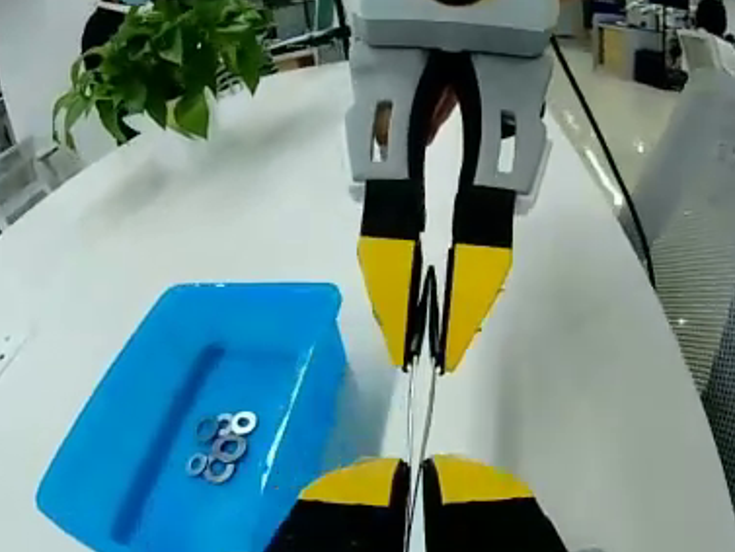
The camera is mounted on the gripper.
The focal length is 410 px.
Report the depth difference of point <525, 391> with respect to point <593, 451>. Answer in centimeters. Return JSON.
Answer: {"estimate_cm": 4.0}
Report the depth difference of point <238, 354> with respect to the container near <133, 435>. Answer in centimeters. Return JSON.
Answer: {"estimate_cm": 6.6}
Report the depth difference of point <108, 447> with respect to point <424, 82>. Answer in centimeters. Return JSON.
Answer: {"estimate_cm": 2.3}
Point <246, 342> is how far from the camera, in centimeters? Return JSON.
Answer: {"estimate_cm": 25.4}
what depth is point <716, 391> at
Answer in centimeters. Return JSON.
Answer: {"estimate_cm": 18.5}
